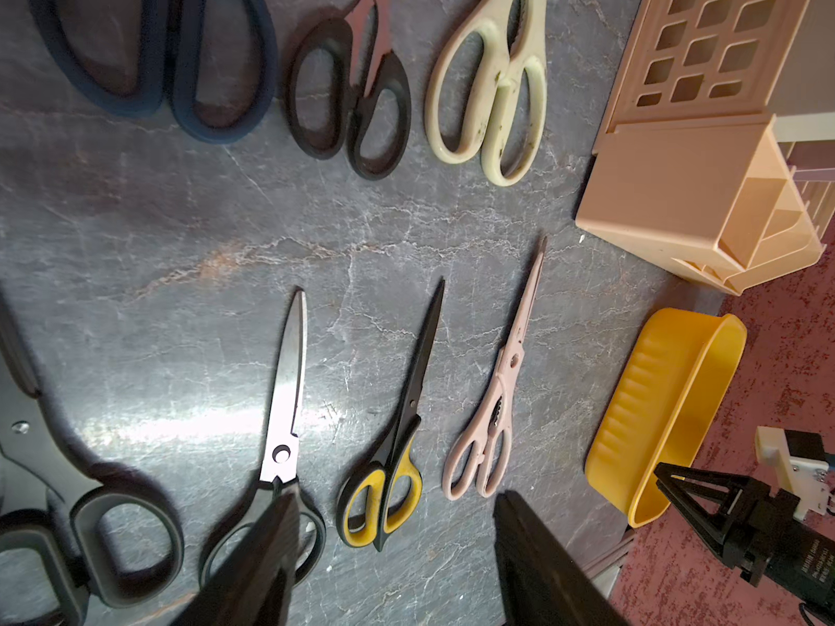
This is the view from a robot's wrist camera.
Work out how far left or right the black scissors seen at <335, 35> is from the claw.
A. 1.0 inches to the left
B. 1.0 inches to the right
A.

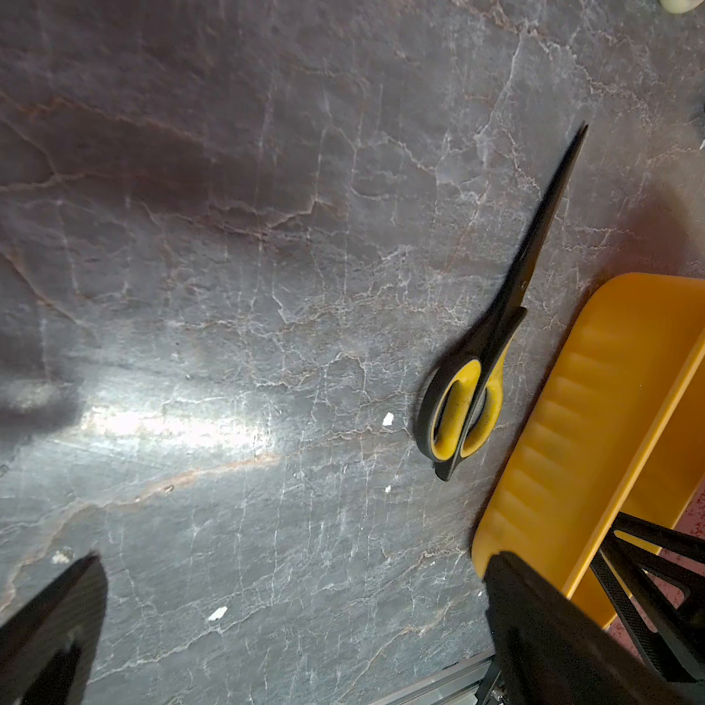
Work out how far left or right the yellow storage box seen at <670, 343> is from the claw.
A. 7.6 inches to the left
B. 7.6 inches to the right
B.

